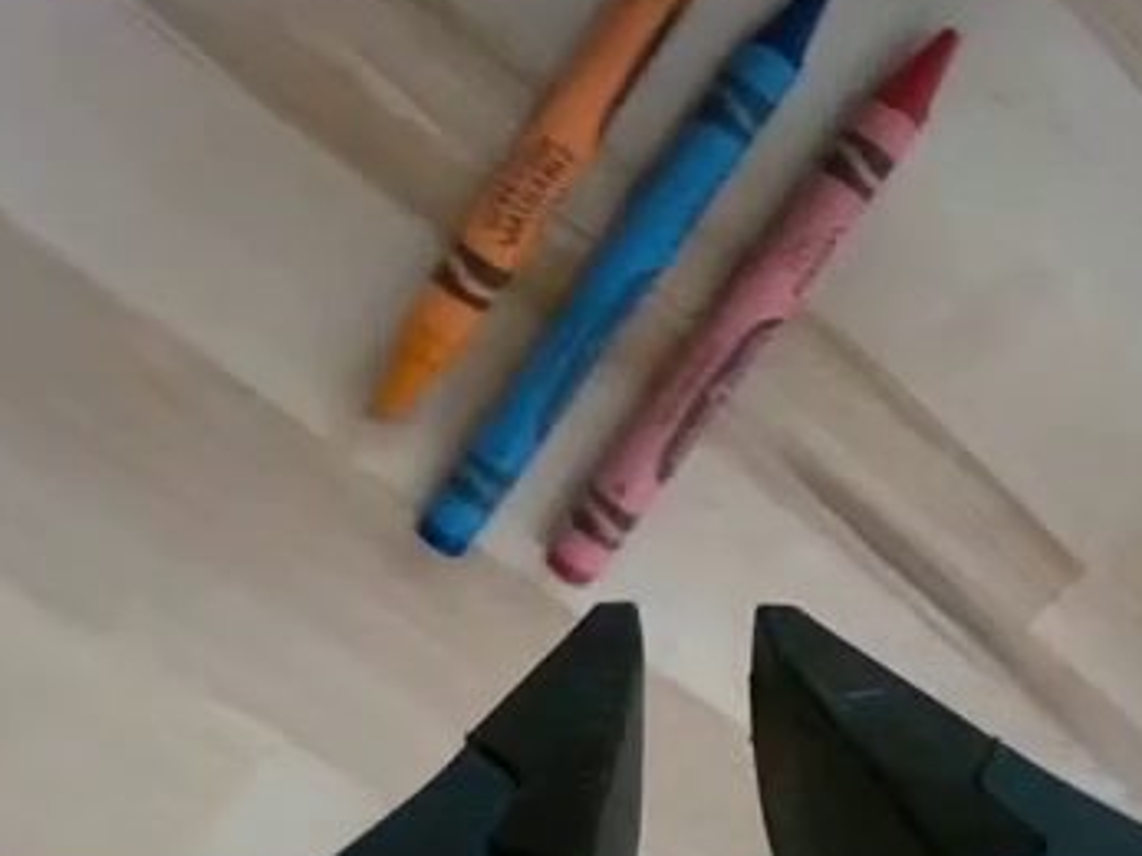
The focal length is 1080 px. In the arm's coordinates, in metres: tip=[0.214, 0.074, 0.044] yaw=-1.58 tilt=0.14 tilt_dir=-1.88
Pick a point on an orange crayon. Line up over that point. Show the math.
Orange crayon: at (636, 41)
Where the gripper would land: (642, 466)
Offset right in the image ≈ -0.002 m
Offset up in the image ≈ 0.058 m
Image right, in the arm's axes = (cos(yaw), sin(yaw)) = (cos(-1.58), sin(-1.58)) = (-0.009, -1.000)
Image up, in the arm's axes = (-sin(yaw), cos(yaw)) = (1.000, -0.009)
Move = offset right * image right + offset up * image up = -0.002 * (-0.009, -1.000) + 0.058 * (1.000, -0.009) = (0.058, 0.001) m
Goal = tip + move = (0.214, 0.074) + (0.058, 0.001) = (0.272, 0.075) m
Distance to move = sqrt(0.058^2 + 0.001^2) = 0.058 m
Already lined up (within 0.02 m)? 0.058 >= 0.02, so no
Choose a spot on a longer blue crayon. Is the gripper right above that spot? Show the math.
Longer blue crayon: at (666, 209)
Where the gripper would land: (642, 466)
Offset right in the image ≈ 0.003 m
Offset up in the image ≈ 0.037 m
Image right, in the arm's axes = (cos(yaw), sin(yaw)) = (cos(-1.58), sin(-1.58)) = (-0.009, -1.000)
Image up, in the arm's axes = (-sin(yaw), cos(yaw)) = (1.000, -0.009)
Move = offset right * image right + offset up * image up = 0.003 * (-0.009, -1.000) + 0.037 * (1.000, -0.009) = (0.037, -0.003) m
Goal = tip + move = (0.214, 0.074) + (0.037, -0.003) = (0.251, 0.071) m
Distance to move = sqrt(0.037^2 + (-0.003)^2) = 0.037 m
Lined up (within 0.02 m)? 0.037 >= 0.02, so no
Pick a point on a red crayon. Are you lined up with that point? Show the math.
Red crayon: at (761, 304)
Where the gripper would land: (642, 466)
Offset right in the image ≈ 0.017 m
Offset up in the image ≈ 0.024 m
Image right, in the arm's axes = (cos(yaw), sin(yaw)) = (cos(-1.58), sin(-1.58)) = (-0.009, -1.000)
Image up, in the arm's axes = (-sin(yaw), cos(yaw)) = (1.000, -0.009)
Move = offset right * image right + offset up * image up = 0.017 * (-0.009, -1.000) + 0.024 * (1.000, -0.009) = (0.024, -0.017) m
Goal = tip + move = (0.214, 0.074) + (0.024, -0.017) = (0.238, 0.057) m
Distance to move = sqrt(0.024^2 + (-0.017)^2) = 0.029 m
Lined up (within 0.02 m)? 0.029 >= 0.02, so no
